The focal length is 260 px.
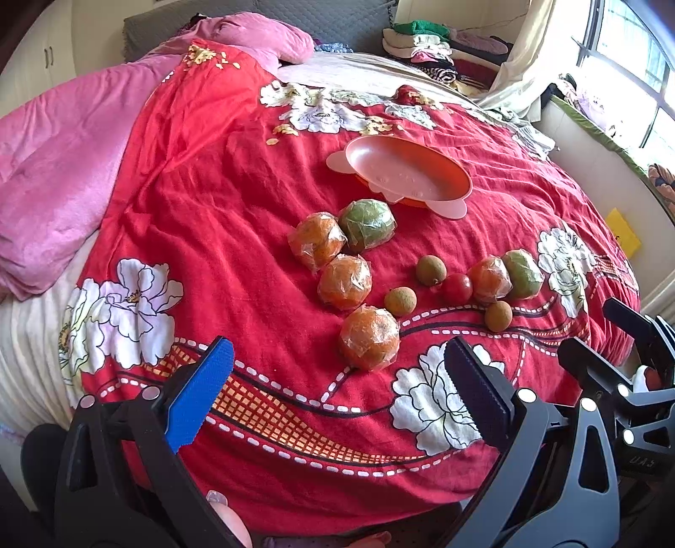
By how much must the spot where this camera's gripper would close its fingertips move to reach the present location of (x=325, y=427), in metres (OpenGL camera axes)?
(-0.007, -0.062, -0.008)

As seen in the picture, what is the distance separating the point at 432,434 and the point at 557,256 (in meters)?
0.256

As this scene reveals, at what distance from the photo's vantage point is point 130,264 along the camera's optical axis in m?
0.179

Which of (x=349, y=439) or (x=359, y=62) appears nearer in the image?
(x=349, y=439)

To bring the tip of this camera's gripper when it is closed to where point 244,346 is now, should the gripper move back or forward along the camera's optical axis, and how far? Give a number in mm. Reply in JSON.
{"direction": "forward", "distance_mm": 25}

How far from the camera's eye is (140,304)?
0.163 m

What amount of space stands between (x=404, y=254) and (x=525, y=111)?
1999 millimetres

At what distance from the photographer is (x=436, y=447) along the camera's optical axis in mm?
138

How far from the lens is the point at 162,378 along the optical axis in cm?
14.2

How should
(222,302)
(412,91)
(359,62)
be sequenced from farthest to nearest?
(359,62)
(412,91)
(222,302)

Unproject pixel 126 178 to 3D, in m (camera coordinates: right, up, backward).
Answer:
(-0.258, 0.111, -0.226)

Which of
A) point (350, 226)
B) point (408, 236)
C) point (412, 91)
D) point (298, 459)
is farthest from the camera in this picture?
point (412, 91)

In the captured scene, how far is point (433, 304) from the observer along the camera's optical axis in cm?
20.0

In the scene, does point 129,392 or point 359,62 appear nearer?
point 129,392

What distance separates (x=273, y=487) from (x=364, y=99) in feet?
2.181

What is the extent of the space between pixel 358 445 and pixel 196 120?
1.386ft

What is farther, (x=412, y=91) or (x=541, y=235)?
(x=412, y=91)

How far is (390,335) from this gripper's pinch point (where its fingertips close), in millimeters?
42

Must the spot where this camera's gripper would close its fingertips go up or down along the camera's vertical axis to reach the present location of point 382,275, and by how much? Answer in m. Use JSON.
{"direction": "up", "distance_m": 0.030}

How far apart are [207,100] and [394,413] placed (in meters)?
0.447

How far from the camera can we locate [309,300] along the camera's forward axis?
18.7cm

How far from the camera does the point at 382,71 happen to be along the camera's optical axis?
0.854m

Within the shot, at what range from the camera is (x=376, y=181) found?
0.285 m

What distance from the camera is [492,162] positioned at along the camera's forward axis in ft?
1.184

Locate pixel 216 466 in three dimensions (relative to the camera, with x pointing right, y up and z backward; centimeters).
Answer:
(-7.5, -12.3, -11.4)

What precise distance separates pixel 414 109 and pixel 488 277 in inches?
16.52

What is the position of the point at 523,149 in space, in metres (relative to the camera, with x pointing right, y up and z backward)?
(0.445, 0.288, -0.454)
